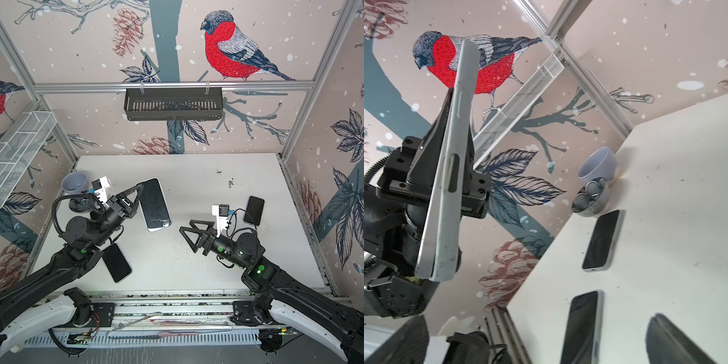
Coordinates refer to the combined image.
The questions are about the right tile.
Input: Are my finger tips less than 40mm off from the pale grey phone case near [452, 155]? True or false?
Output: false
